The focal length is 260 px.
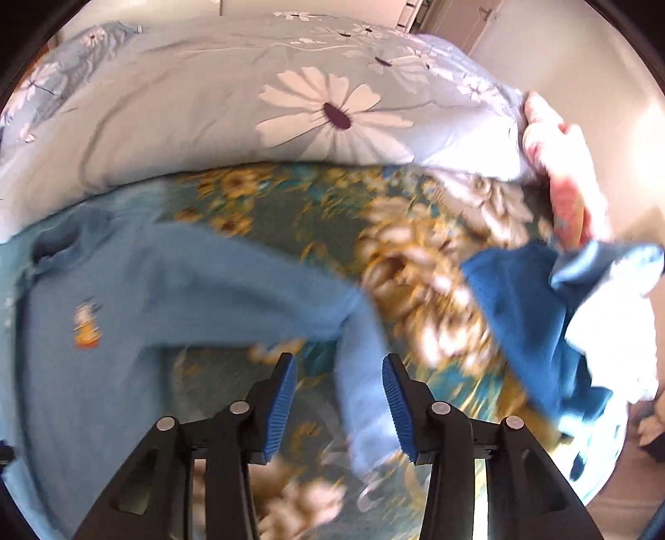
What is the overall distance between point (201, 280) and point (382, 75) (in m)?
0.39

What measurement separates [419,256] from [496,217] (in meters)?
0.18

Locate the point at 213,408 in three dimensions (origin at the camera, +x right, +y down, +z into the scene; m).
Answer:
(-0.098, 0.098, 0.170)

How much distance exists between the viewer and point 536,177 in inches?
14.62

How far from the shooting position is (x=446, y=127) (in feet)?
1.01

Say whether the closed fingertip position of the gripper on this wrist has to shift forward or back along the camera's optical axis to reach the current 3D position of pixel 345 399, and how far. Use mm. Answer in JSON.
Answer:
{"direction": "forward", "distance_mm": 54}

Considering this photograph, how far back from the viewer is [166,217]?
0.22m

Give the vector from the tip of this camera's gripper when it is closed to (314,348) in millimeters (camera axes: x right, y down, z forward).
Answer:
(-20, 15, 75)

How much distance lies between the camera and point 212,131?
0.23m

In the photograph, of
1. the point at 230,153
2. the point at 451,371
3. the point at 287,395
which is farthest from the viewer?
the point at 230,153

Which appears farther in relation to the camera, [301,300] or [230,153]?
[230,153]

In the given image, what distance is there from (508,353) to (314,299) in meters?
0.21

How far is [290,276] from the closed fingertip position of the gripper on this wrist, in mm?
89

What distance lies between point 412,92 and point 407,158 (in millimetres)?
117

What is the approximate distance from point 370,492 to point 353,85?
0.46m

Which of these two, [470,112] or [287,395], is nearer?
[287,395]

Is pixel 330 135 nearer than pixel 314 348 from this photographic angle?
No

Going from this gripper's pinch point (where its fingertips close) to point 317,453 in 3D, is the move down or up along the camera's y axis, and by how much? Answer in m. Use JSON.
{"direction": "down", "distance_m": 0.097}

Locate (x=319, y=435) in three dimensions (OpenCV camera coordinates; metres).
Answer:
(-0.013, 0.119, 0.178)

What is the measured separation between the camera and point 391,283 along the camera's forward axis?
0.24 m

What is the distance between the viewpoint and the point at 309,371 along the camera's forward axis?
0.20 m

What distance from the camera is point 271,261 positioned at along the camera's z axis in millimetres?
196

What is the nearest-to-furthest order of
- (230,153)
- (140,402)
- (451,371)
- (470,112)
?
(140,402) → (451,371) → (230,153) → (470,112)

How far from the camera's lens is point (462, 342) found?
232 mm

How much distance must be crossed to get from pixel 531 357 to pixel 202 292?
0.33 meters

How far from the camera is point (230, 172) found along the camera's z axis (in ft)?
0.83

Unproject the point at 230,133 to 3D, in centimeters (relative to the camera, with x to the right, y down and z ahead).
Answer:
(-12.5, -18.0, 24.1)
